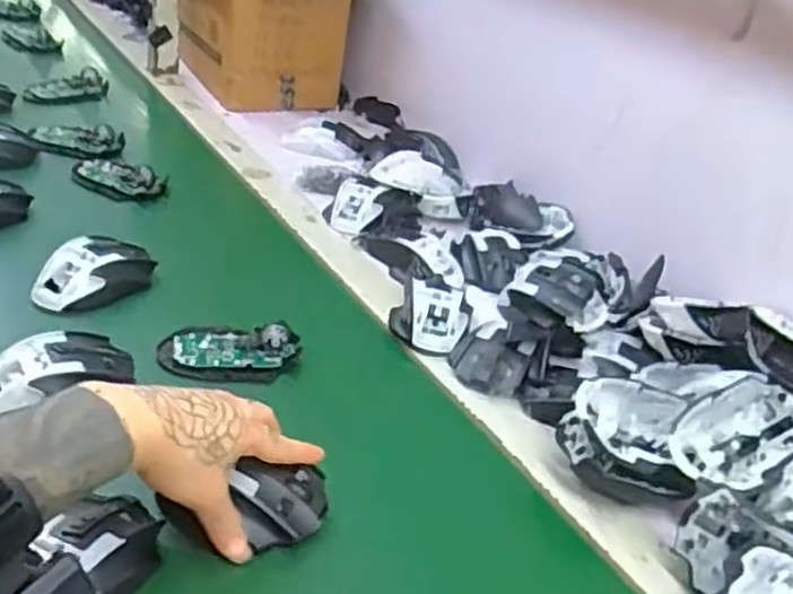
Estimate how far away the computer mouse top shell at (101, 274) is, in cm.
74.2
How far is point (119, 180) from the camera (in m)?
0.916
